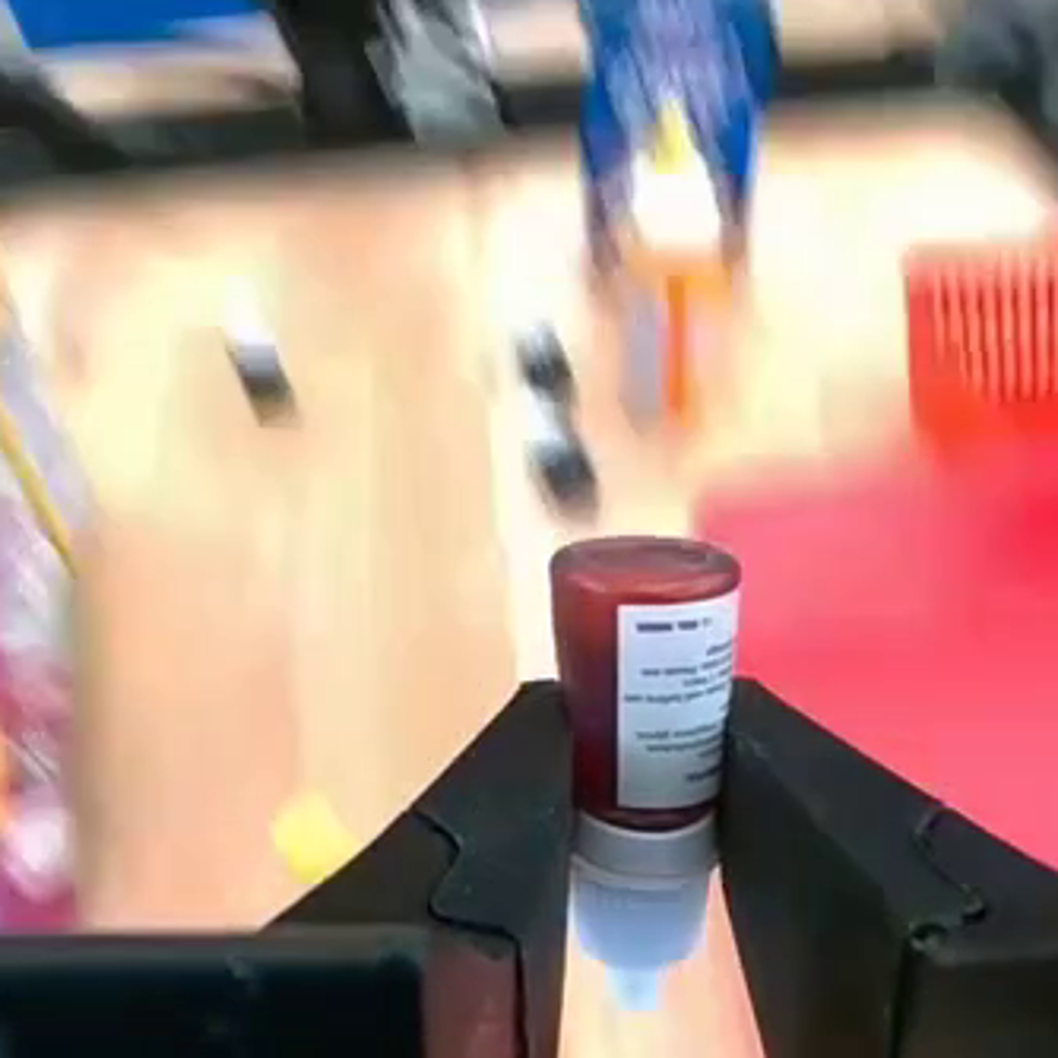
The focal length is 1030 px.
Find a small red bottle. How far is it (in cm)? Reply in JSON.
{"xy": [644, 590], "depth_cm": 9.1}
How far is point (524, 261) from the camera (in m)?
0.509
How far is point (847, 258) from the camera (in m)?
0.498
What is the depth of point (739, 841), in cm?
9.0
